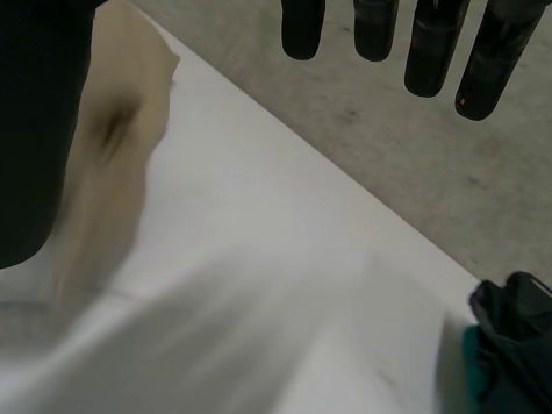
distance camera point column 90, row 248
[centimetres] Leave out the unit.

27.5

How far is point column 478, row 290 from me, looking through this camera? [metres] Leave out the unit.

0.427

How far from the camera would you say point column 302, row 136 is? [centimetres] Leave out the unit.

72.5

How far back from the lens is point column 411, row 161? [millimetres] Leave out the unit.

673

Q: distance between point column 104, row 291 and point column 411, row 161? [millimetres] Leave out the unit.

525

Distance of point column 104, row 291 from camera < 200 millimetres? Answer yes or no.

No.

